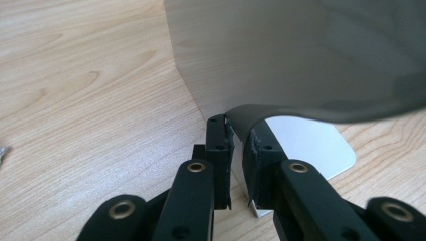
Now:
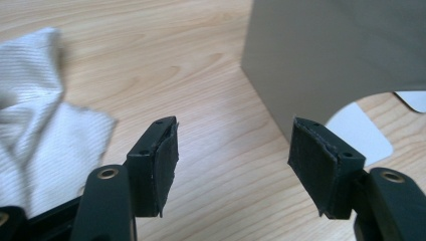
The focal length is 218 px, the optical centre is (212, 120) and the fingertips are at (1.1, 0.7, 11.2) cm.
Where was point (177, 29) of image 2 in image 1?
[104, 25]
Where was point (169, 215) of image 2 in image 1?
out of view
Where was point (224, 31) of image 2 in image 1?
[161, 23]
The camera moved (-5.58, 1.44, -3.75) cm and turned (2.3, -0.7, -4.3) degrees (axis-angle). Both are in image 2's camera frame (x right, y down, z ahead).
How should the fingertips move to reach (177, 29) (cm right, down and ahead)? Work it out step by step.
In image 1: (104, 25)
Lens distortion: small
With the camera's turn undone = (104, 25) rotated by (-2.3, 0.7, 4.3) degrees = (116, 28)
Parallax in x = 116 - 177 = -61 px
Pixels from centre = 116 - 212 = -96 px
Depth = (focal length * move right - pixels from centre * move ahead) / parallax = (218 * (-5.58) - (-96) * (-3.75)) / (-61) = (-1216.44 - 360) / (-61) = -1576.44 / (-61) = 25.8 cm
Right of the camera = (x - centre x) * depth / focal length = (177 - 212) * 25.8 / 218 = -4.1 cm
Down from the camera = (y - centre y) * depth / focal length = (29 - 120) * 25.8 / 218 = -10.8 cm
From the fingertips = (right, down, depth) - fingertips = (-4.1, -10.8, 25.8) - (1.1, 0.7, 11.2) = (-5.2, -11.5, 14.6) cm
Between the fingers? no
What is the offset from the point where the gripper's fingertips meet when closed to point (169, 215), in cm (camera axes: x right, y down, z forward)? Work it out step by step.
In image 1: out of view, so can't triangulate
Estimated depth: about 15.1 cm
Right of the camera = (x - centre x) * depth / focal length = (169 - 212) * 15.1 / 218 = -3.0 cm
Down from the camera = (y - centre y) * depth / focal length = (215 - 120) * 15.1 / 218 = 6.6 cm
From the fingertips = (right, down, depth) - fingertips = (-3.0, 6.6, 15.1) - (1.1, 0.7, 11.2) = (-4.1, 5.9, 3.9) cm
Between the fingers? no
